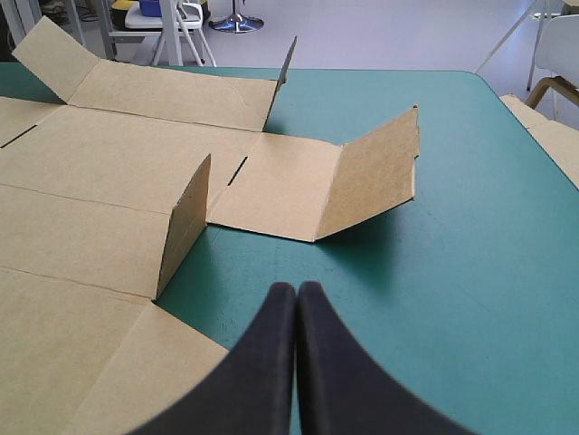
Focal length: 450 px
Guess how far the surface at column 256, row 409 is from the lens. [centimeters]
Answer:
I'd say 6.5 centimeters.
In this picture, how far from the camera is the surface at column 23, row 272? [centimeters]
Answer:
Roughly 35.6 centimeters from the viewpoint.
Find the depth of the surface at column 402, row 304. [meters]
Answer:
It's about 0.350 meters away.
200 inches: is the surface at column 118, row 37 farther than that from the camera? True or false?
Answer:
False.
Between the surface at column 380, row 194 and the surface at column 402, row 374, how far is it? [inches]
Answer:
Close to 5.7 inches.
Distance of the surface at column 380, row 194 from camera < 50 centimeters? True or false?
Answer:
True.
